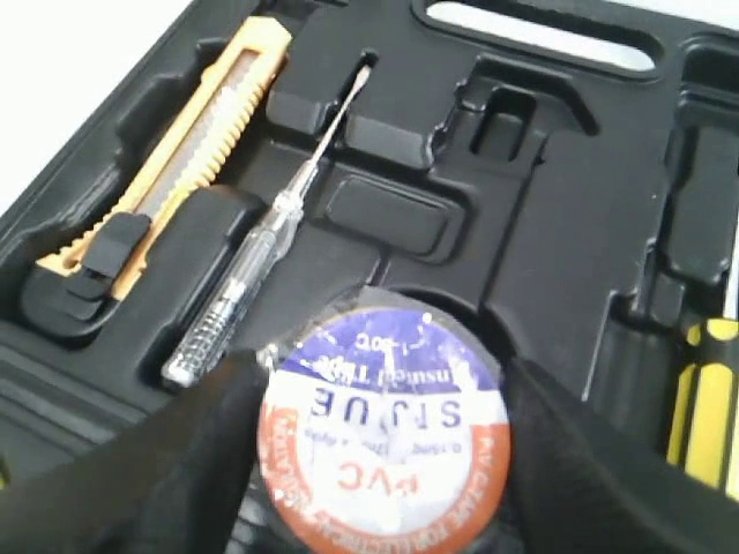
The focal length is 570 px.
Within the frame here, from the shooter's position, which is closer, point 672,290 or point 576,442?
point 576,442

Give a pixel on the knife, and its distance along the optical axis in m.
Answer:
(174, 162), 0.210 m

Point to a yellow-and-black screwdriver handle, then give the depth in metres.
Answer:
(704, 394), 0.159 metres

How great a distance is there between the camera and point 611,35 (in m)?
0.228

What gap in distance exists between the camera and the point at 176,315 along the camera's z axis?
6.71 inches

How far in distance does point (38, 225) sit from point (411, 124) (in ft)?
0.432

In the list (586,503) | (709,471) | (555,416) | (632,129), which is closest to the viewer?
(586,503)

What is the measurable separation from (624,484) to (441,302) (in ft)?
0.359

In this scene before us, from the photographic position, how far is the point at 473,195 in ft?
0.657

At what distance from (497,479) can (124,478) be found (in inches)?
2.36

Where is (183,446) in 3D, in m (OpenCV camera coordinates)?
(-0.025, 0.026, 0.077)

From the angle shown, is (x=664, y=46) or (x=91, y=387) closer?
(x=91, y=387)

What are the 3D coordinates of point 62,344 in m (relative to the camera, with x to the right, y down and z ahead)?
(-0.091, 0.027, 0.171)

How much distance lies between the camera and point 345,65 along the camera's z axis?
0.733 ft

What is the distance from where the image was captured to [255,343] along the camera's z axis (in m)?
0.168

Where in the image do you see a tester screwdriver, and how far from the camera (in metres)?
(255, 266), 0.179 metres

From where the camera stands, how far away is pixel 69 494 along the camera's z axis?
63mm

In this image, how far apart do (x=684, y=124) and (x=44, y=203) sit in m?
0.232

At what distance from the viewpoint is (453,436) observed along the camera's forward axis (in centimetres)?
9.8

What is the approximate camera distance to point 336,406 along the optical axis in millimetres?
99
